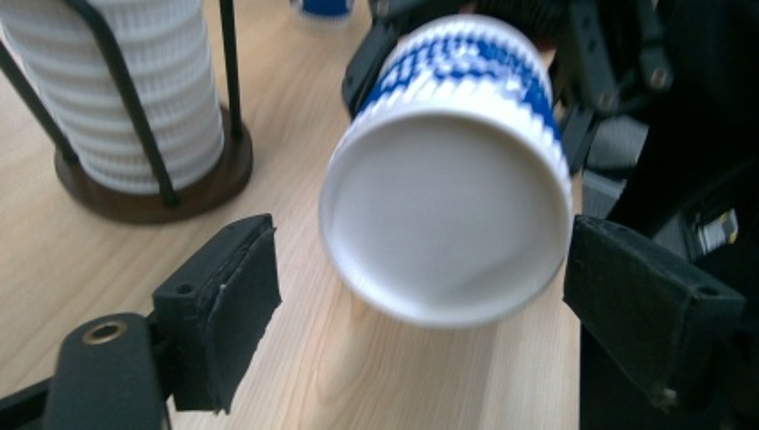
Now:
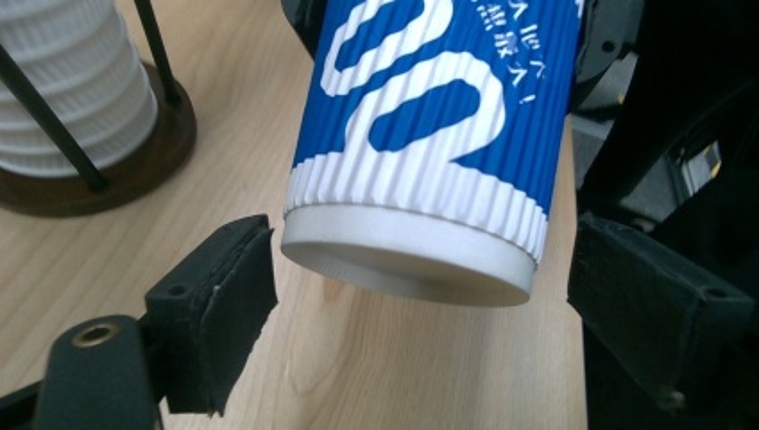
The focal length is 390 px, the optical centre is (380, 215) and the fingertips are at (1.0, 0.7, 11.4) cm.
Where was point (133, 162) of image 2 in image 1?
[201, 186]
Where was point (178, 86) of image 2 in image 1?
[241, 123]
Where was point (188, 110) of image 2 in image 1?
[248, 143]
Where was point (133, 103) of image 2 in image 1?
[209, 136]
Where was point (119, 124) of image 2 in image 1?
[195, 153]
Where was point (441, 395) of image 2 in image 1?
[447, 416]
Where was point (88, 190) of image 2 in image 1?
[163, 205]
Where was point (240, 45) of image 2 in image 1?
[295, 90]
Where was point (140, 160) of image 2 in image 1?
[206, 184]
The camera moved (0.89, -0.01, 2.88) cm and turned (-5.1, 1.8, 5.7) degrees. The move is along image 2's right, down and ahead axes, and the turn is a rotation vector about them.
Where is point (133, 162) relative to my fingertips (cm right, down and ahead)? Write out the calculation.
Match in image 1: (201, 186)
Lens distortion: small
Without the rotation = (201, 186) rotated by (5.1, -1.8, -5.7) degrees = (181, 169)
Parallax in x = 181 − 133 = 48 px
Pixels from centre = 181 − 380 = -199 px
Depth = (focal length × move right − pixels from centre × move ahead) ÷ parallax = (390 × 0.89 − (-199) × 2.88) ÷ 48 = (347.1 − (-573.12)) ÷ 48 = 920.22 ÷ 48 = 19.2 cm
Right of the camera = (x − centre x) × depth ÷ focal length = (133 − 380) × 19.2 ÷ 390 = -12.2 cm
Down from the camera = (y − centre y) × depth ÷ focal length = (162 − 215) × 19.2 ÷ 390 = -2.6 cm
From the fingertips = (right, down, depth) − fingertips = (-12.2, -2.6, 19.2) − (1.0, 0.7, 11.4) = (-13.2, -3.3, 7.8) cm
If I closed now, would that point be between the fingertips? no
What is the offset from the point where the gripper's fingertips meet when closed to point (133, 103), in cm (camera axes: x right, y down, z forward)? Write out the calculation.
Match in image 1: (209, 136)
Lens distortion: small
Without the rotation = (209, 136) rotated by (5.1, -1.8, -5.7) degrees = (181, 117)
Parallax in x = 181 − 133 = 48 px
Pixels from centre = 181 − 380 = -199 px
Depth = (focal length × move right − pixels from centre × move ahead) ÷ parallax = (390 × 0.89 − (-199) × 2.88) ÷ 48 = (347.1 − (-573.12)) ÷ 48 = 920.22 ÷ 48 = 19.2 cm
Right of the camera ≈ -12.3 cm
Down from the camera ≈ -5.6 cm
From the fingertips = (right, down, depth) − fingertips = (-12.3, -5.6, 19.2) − (1.0, 0.7, 11.4) = (-13.3, -6.3, 7.8) cm
If I closed now, would that point be between the fingertips? no
